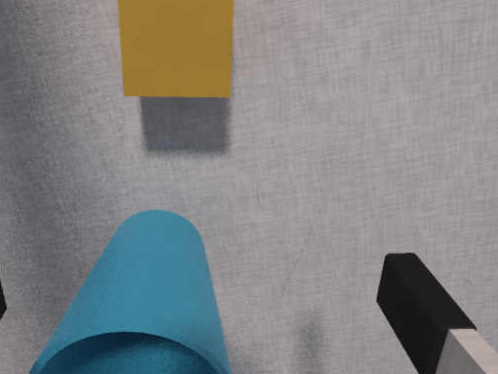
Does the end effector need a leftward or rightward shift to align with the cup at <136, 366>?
Left.
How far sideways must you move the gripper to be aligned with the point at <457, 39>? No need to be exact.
Right 0.13m.
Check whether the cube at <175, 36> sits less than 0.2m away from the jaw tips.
Yep.
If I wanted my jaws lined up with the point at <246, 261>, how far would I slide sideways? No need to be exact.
Right 0.03m.
